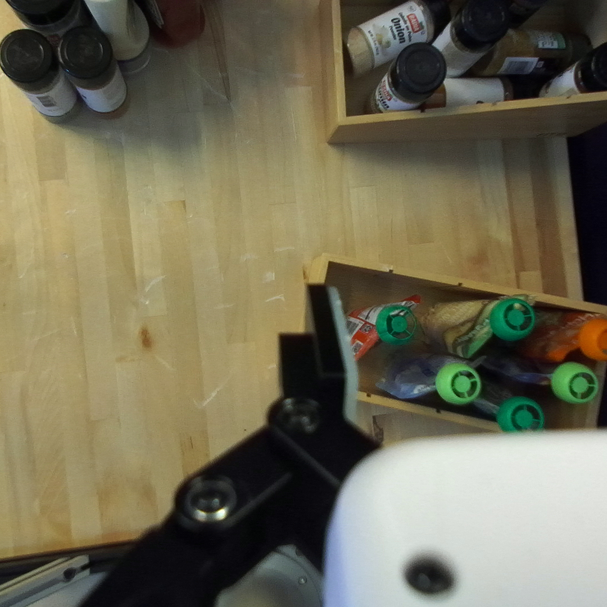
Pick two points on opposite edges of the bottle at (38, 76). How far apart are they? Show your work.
Physical span ≈ 3.7 cm
Edges: (21, 89), (58, 63)
Apparent span = √((58 − 21)² + (89 − 63)²) = 45 px
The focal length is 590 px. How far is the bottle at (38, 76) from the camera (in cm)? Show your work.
Depth = focal length × physical span / apparent span = 590 × 3.7 / 45 = 48.5 cm
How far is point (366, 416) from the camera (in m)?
0.604
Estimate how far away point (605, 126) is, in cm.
79.8
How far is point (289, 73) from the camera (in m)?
0.607
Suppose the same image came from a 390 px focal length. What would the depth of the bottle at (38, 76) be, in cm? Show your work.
Depth = focal length × physical span / apparent span = 390 × 3.7 / 45 = 32.1 cm
